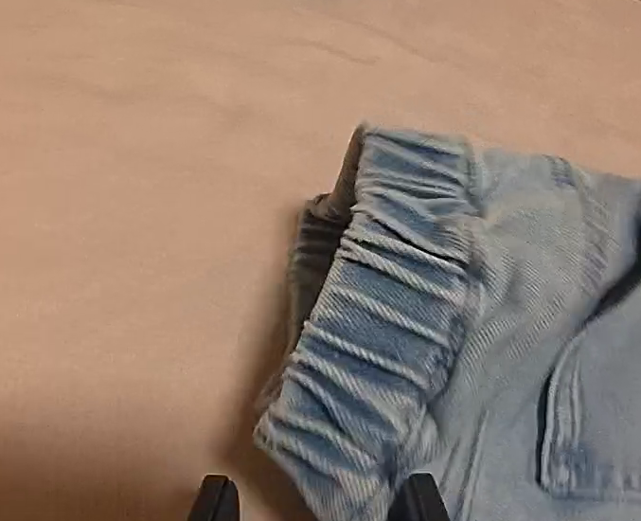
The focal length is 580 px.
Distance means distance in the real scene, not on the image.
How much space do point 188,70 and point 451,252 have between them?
0.460 ft

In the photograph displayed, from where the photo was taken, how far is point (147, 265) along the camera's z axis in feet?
0.560

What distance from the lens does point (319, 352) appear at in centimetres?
13.0

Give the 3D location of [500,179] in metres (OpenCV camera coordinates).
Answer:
(0.051, -0.024, 0.163)

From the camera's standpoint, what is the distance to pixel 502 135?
0.861 ft

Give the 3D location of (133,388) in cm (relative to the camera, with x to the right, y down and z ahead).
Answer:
(-4.9, 3.3, 14.8)

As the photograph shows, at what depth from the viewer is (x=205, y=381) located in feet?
0.509

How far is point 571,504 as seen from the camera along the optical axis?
5.85 inches

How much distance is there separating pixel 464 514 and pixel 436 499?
43 mm

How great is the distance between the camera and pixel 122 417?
0.469ft

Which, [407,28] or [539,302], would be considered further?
[407,28]

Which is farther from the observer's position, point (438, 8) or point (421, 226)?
point (438, 8)

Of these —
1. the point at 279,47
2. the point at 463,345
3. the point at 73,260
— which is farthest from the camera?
the point at 279,47

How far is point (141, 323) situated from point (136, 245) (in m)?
0.027

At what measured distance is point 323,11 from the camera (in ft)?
0.926

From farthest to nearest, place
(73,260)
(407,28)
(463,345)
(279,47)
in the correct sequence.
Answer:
1. (407,28)
2. (279,47)
3. (73,260)
4. (463,345)

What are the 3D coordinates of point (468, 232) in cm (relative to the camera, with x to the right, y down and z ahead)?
(3.8, -0.8, 15.0)

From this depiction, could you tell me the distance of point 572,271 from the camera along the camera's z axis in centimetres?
16.1

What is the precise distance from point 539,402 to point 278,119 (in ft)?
0.455

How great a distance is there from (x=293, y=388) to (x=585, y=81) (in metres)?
0.299

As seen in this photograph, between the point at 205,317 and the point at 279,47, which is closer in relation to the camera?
the point at 205,317

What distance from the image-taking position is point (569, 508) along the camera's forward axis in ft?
0.485

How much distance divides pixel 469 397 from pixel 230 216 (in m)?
0.095
